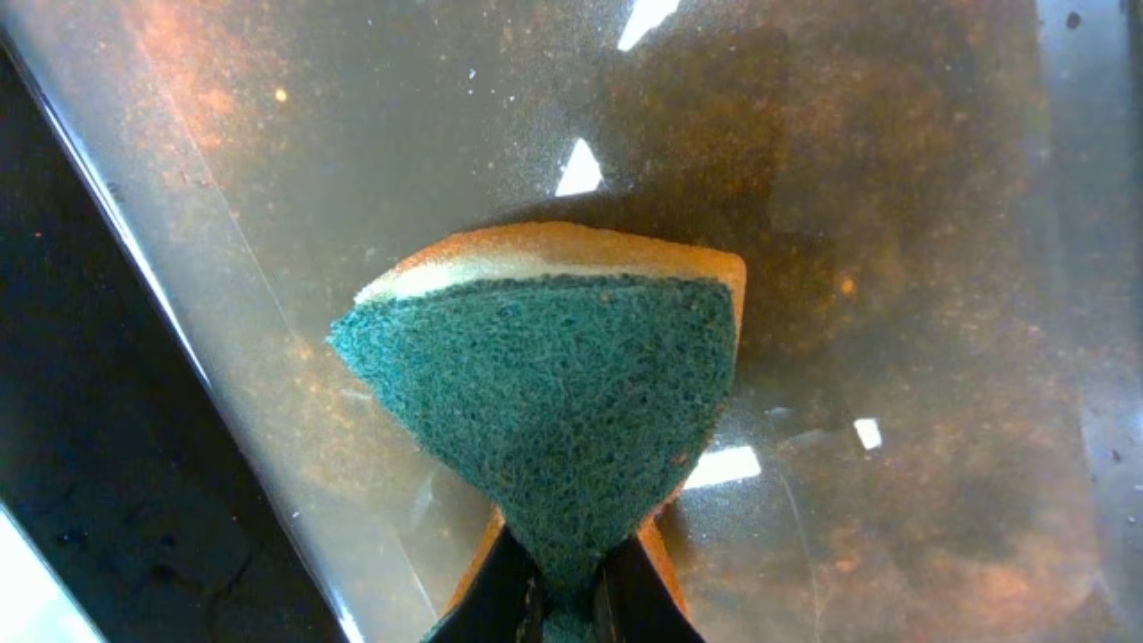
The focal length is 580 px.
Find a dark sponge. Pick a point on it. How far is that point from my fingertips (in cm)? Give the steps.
Where the fingertips would meet: at (565, 532), depth ≈ 9.5 cm
Dark sponge: at (549, 377), depth ≈ 7.3 cm
Forward = object depth − fingertip depth = 7.3 − 9.5 = -2.2 cm
Right of the fingertips ≈ -0.2 cm
Down from the fingertips ≈ -2.8 cm
Total distance = √(forward² + right² + down²) = √((-2.2)² + (-0.2)² + (-2.8)²) = 3.6 cm
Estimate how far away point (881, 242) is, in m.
0.094
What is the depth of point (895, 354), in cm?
10.0
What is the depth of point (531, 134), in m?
0.097
